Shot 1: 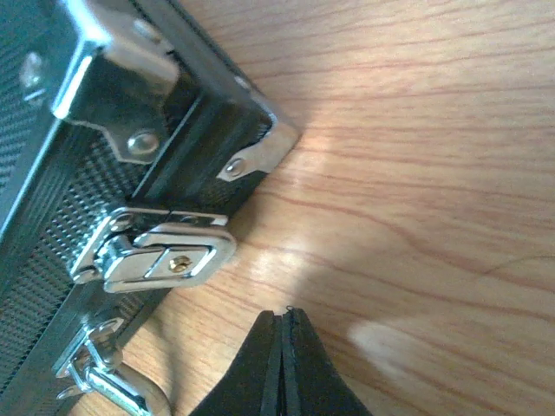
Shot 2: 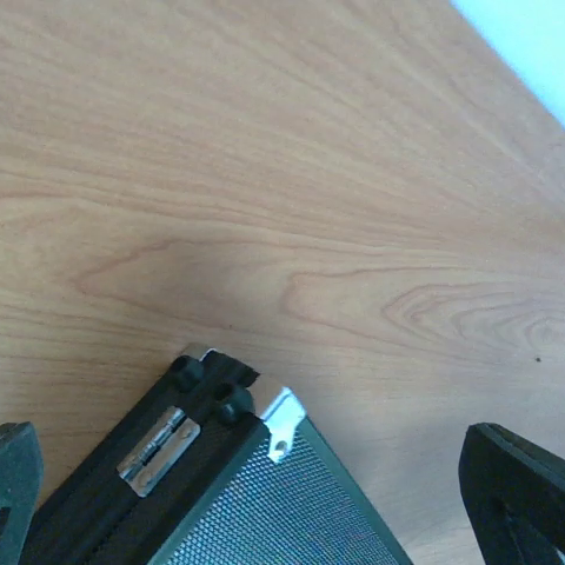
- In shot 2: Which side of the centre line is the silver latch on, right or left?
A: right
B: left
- B
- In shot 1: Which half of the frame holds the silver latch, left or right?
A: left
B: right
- A
